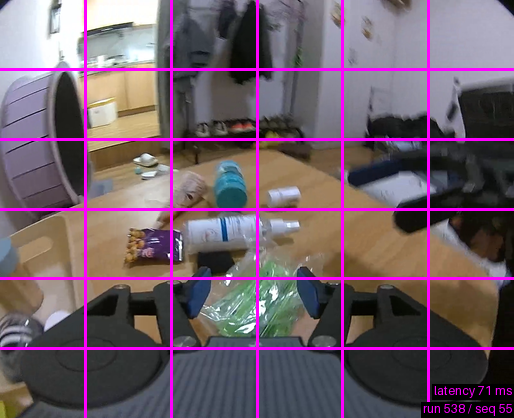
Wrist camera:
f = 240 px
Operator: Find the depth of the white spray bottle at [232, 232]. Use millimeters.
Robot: 250
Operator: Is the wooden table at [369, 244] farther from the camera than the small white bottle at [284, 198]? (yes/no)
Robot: No
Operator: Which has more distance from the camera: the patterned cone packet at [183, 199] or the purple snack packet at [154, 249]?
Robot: patterned cone packet
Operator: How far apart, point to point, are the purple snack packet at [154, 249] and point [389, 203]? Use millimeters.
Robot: 536
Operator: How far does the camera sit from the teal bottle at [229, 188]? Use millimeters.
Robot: 311
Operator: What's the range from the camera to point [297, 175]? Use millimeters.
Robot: 443
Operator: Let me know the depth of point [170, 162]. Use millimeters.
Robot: 1724
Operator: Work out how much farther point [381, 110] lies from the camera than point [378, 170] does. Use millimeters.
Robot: 2010
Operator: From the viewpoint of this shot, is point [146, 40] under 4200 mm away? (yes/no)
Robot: Yes
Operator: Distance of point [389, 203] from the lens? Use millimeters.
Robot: 530
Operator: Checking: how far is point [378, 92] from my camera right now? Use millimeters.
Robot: 2046
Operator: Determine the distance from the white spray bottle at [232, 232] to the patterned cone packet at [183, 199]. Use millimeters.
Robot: 110
